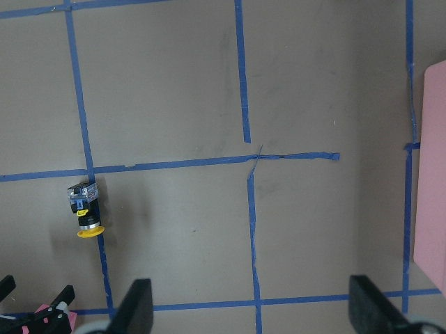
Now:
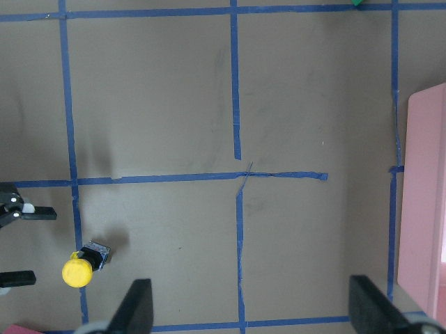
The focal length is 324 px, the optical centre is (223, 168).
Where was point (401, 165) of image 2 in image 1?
[417, 142]
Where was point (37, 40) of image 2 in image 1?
[45, 34]
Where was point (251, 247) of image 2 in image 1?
[264, 228]
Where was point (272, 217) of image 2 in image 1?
[284, 199]
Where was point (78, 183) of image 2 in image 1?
[94, 171]
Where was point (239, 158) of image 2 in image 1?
[249, 141]
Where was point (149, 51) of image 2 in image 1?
[154, 37]
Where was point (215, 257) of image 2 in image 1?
[229, 238]
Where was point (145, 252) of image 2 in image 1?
[161, 235]
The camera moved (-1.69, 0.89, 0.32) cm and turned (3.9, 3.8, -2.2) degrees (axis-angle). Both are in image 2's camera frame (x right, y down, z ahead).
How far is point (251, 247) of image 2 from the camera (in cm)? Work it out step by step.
Same point in image 1: (264, 228)
Lens distortion: small
Without the rotation = (264, 228) rotated by (-3.9, -3.8, 2.2) degrees = (240, 252)
Shift in x = 240 - 251 = -11 px
Pixels from centre = 240 - 223 = 17 px
Depth = (focal length * move right - pixels from centre * move ahead) / shift = (324 * (-1.69) - 17 * 0.32) / (-11) = (-547.56 - 5.44) / (-11) = -553 / (-11) = 50.3 cm
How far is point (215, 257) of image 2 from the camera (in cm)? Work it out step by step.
Same point in image 1: (229, 238)
Lens distortion: small
Without the rotation = (229, 238) rotated by (-3.9, -3.8, 2.2) degrees = (204, 261)
Shift in x = 204 - 215 = -11 px
Pixels from centre = 204 - 223 = -19 px
Depth = (focal length * move right - pixels from centre * move ahead) / shift = (324 * (-1.69) - (-19) * 0.32) / (-11) = (-547.56 - (-6.08)) / (-11) = -541.48 / (-11) = 49.2 cm
